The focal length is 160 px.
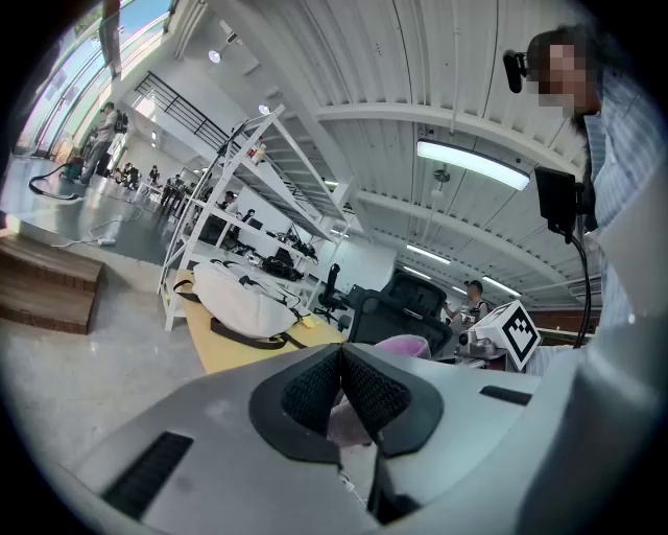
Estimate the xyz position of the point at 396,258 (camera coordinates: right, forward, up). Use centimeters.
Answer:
(198.0, 520.0, 28.0)

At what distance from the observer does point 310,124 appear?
176.5cm

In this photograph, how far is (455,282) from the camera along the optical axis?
4502 mm

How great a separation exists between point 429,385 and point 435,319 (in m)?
0.795

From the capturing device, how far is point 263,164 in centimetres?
531.8

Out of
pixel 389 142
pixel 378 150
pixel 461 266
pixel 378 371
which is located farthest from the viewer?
pixel 461 266

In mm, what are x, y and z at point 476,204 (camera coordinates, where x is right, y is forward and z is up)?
(2199, 1938, 995)

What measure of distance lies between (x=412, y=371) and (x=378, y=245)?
18.141 ft

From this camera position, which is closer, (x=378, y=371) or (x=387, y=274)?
(x=378, y=371)

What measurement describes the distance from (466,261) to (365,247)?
3200mm

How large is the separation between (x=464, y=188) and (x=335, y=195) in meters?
2.245

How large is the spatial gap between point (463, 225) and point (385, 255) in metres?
2.883

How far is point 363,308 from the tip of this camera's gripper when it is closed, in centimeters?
71.6

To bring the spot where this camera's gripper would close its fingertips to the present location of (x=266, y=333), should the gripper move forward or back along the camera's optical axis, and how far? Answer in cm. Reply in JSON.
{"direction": "forward", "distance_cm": 31.2}

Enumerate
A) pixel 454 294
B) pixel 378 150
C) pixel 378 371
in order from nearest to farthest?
pixel 378 371 → pixel 378 150 → pixel 454 294

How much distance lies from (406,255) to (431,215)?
253.4cm

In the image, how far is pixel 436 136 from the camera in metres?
1.350

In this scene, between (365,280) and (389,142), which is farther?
(365,280)

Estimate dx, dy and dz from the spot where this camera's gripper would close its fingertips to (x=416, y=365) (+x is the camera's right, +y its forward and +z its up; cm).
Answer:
(3.1, -4.3, 0.4)

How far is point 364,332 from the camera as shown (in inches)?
31.71

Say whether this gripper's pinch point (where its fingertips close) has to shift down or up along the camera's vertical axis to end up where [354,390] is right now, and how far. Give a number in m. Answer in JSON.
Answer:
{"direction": "down", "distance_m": 0.023}

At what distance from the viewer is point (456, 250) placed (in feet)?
11.704

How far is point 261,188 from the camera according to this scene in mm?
1496

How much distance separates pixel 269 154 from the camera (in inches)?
59.52

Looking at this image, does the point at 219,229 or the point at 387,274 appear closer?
the point at 219,229

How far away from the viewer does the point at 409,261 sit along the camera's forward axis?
5.096m

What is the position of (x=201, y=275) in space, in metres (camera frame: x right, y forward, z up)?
(-0.448, 0.427, -0.028)
